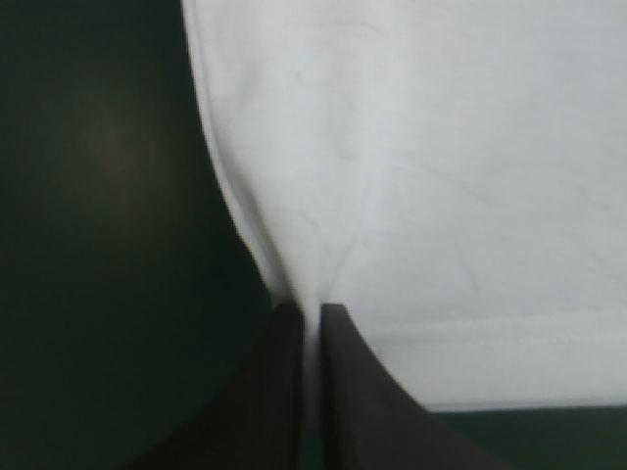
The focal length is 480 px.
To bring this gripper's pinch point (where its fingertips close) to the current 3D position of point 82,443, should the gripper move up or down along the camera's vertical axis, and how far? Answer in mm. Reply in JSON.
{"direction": "down", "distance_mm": 71}

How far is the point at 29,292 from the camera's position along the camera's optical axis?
20.1 centimetres

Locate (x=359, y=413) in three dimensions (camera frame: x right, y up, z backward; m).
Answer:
(0.007, -0.030, -0.072)

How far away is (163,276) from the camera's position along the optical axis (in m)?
0.197

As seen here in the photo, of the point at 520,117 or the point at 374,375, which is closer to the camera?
the point at 374,375

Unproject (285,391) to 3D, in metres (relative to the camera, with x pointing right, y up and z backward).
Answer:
(-0.004, -0.029, -0.079)

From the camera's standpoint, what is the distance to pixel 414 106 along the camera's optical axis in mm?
166

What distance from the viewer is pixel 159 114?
0.181m

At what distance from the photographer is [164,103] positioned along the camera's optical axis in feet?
0.591

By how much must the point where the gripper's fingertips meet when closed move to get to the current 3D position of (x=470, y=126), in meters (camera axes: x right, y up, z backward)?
(0.053, 0.060, -0.045)

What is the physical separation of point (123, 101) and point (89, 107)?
0.014m

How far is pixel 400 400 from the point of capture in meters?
0.076

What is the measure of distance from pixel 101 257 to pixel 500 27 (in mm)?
172

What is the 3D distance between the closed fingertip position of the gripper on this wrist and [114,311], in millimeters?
116

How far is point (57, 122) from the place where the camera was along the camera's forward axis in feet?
0.613

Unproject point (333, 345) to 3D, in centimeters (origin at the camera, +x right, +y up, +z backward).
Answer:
(0.5, -2.6, -9.4)

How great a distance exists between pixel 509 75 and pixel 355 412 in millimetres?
136

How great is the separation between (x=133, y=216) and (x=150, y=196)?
0.44 inches

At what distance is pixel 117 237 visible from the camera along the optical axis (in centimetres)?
19.4

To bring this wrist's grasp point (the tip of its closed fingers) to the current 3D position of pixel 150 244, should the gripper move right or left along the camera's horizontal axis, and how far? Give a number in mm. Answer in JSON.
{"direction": "left", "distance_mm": 65}

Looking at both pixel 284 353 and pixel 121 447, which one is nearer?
pixel 284 353

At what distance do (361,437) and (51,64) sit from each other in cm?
17.3

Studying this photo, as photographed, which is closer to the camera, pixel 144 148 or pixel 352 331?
pixel 352 331

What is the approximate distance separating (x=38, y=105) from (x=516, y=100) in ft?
0.570

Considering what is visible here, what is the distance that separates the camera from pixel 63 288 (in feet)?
0.657
